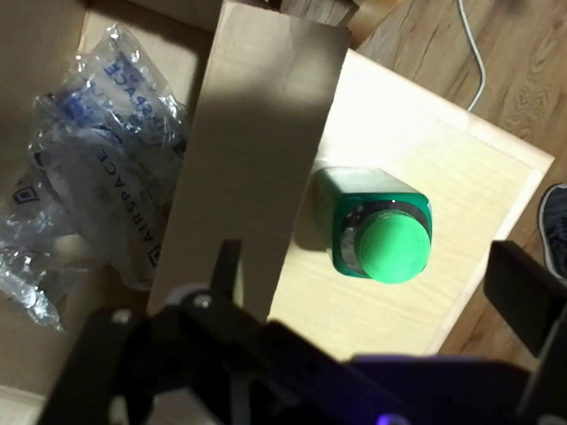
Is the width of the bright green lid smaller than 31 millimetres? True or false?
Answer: false
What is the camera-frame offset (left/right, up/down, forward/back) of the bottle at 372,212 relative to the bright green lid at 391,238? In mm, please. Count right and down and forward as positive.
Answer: -11, -20, 16
